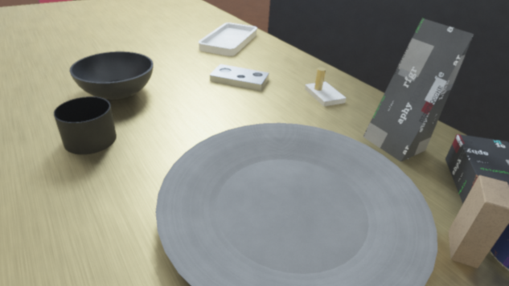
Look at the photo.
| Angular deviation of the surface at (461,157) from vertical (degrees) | 0 |
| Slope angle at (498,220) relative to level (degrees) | 90 |
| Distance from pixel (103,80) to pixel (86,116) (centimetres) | 12.6 |
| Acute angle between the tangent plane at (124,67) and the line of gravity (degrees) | 36 |
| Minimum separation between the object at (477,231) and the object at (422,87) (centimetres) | 10.7 |
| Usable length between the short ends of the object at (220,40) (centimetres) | 14.5 |
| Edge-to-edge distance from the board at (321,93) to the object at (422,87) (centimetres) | 8.0 |
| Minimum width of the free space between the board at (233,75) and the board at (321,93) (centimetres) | 6.6 |
